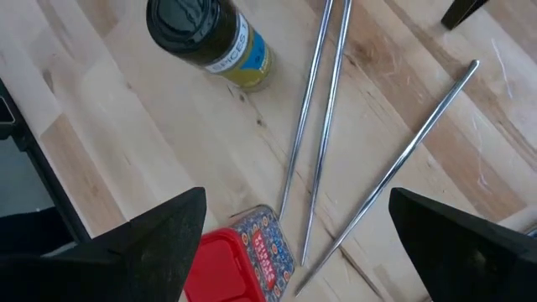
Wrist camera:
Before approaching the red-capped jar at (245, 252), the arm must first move 0.027 metres to the left and 0.056 metres down.
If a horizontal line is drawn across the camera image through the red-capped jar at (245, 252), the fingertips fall above it.
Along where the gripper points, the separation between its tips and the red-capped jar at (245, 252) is 0.034 metres.
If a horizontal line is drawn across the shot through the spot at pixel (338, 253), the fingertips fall above it.
